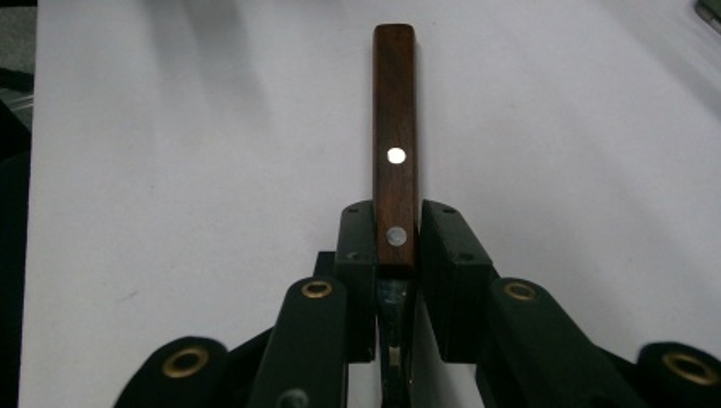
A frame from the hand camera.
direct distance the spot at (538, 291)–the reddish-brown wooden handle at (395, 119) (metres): 0.056
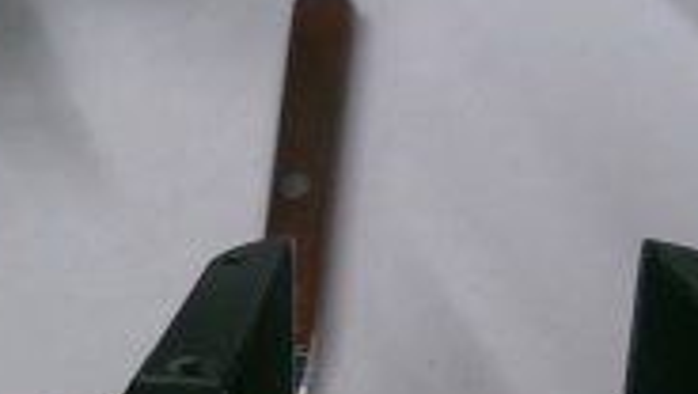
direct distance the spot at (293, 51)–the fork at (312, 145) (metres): 0.031
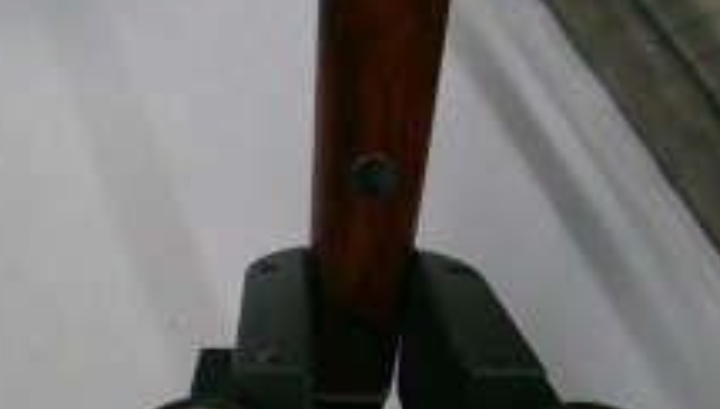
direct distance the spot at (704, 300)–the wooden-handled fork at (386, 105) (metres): 0.133
